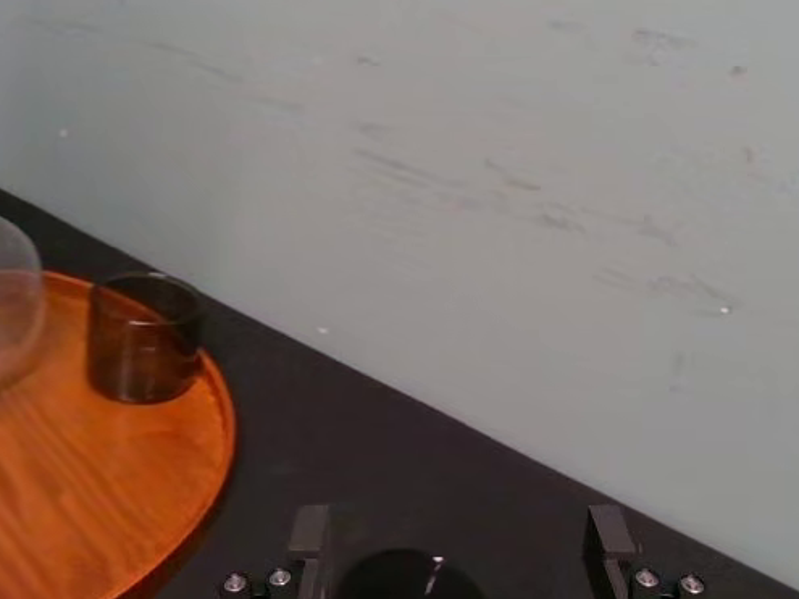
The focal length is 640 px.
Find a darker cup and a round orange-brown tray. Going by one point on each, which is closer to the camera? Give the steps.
Darker cup: at (154, 307), depth ~ 41.2 cm
Round orange-brown tray: at (65, 498), depth ~ 31.2 cm
Comparison: 31.2 < 41.2
Answer: round orange-brown tray
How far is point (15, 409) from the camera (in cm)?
35.3
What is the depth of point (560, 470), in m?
0.48
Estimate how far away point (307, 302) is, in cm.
51.6
